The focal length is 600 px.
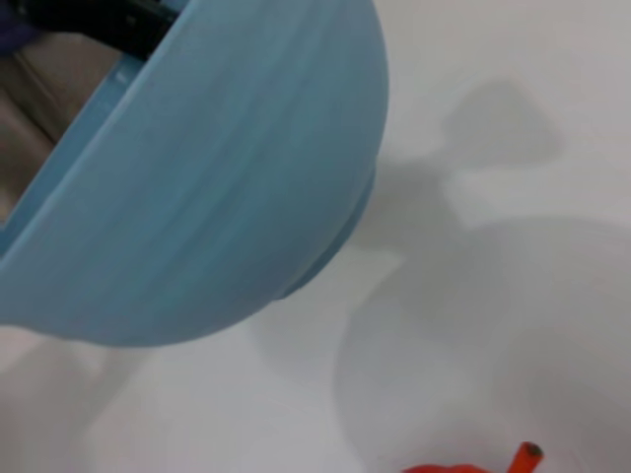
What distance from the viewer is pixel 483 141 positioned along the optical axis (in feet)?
1.16

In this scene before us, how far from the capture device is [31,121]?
817mm

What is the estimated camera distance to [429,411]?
0.24m

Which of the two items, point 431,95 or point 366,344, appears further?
point 431,95

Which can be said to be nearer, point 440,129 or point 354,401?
point 354,401

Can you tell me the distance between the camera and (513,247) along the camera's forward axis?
0.931 ft

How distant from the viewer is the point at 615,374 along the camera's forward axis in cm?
21.8

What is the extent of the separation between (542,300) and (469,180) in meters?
0.10

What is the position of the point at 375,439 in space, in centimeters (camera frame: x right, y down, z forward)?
(2.2, 8.2, 24.4)

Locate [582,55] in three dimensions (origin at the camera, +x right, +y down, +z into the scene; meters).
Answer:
(0.160, -0.112, 0.371)

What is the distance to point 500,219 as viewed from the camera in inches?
11.87

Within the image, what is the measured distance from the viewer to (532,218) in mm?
292

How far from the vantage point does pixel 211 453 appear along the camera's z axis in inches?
11.05

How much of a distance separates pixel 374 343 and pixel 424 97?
0.21 meters

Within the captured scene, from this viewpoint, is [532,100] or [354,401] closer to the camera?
[354,401]

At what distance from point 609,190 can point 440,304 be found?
9.6 cm

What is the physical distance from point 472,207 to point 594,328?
0.329ft
